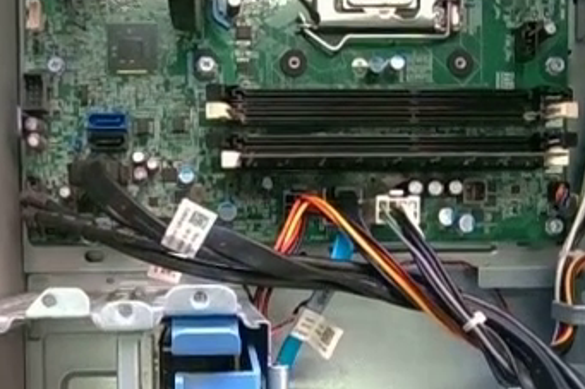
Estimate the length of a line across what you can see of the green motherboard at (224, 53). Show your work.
Real span ≈ 24.3 cm
Edges: (23, 53), (566, 53)
Apparent span = 566 − 23 = 543 px
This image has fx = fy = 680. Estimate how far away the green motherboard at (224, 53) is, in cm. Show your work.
Depth = focal length × real span / apparent span = 680 × 24.3 / 543 = 30.4 cm
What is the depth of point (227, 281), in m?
0.247
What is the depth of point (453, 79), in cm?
30.2
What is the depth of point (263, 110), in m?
0.291
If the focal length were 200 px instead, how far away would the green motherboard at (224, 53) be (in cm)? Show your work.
Depth = focal length × real span / apparent span = 200 × 24.3 / 543 = 9.0 cm
